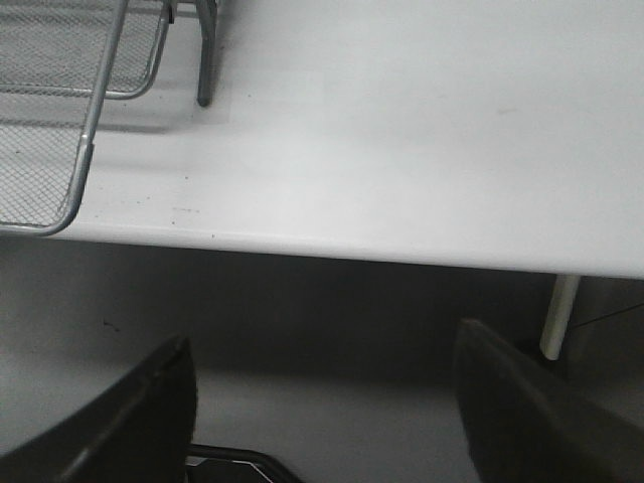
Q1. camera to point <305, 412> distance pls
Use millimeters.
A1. Around 1040mm.

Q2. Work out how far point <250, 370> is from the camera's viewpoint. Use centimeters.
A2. Roughly 107.2cm.

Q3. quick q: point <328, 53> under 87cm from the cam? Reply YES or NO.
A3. YES.

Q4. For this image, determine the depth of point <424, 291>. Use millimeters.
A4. Somewhere near 1112mm.

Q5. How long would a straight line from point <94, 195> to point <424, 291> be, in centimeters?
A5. The distance is about 85.3cm.

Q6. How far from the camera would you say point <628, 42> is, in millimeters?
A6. The camera is 417mm from point <628, 42>.

